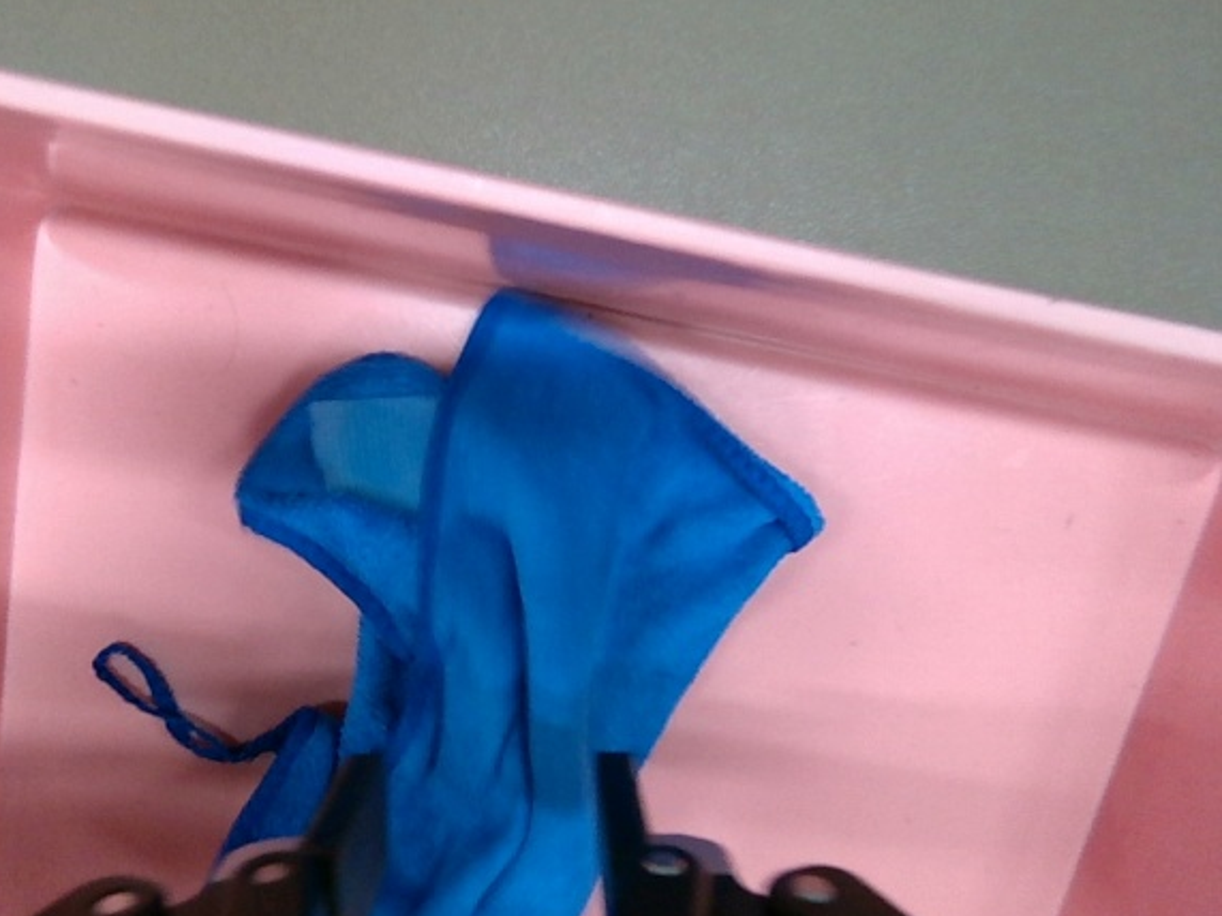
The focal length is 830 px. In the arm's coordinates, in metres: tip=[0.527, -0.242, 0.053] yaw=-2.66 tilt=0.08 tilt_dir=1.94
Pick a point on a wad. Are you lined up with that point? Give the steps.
Wad: at (538, 559)
Going straight down, the gripper lands at: (495, 732)
Gap right in the image: about 0.011 m
Gap up in the image: about 0.041 m
Image right, in the arm's axes = (cos(yaw), sin(yaw)) = (cos(-2.66), sin(-2.66)) = (-0.886, -0.463)
Image up, in the arm's axes = (-sin(yaw), cos(yaw)) = (0.463, -0.886)
Move = gap right * image right + gap up * image up = 0.011 * (-0.886, -0.463) + 0.041 * (0.463, -0.886) = (0.009, -0.041) m
New position = tip + move = (0.527, -0.242) + (0.009, -0.041) = (0.536, -0.283) m
Length of the move = sqrt(0.009^2 + (-0.041)^2) = 0.042 m
Lined up (within 0.02 m)? 0.042 >= 0.02, so no
